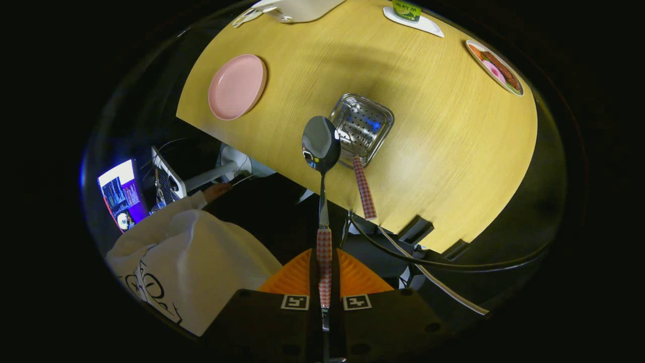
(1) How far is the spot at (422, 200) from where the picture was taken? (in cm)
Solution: 29.6 cm
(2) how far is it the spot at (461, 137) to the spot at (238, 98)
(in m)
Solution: 0.501 m
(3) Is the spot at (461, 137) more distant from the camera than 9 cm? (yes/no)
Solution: yes
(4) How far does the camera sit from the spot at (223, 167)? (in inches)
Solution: 48.3 in
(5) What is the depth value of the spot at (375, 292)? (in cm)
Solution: 7.2 cm
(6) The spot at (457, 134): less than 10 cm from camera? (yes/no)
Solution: no
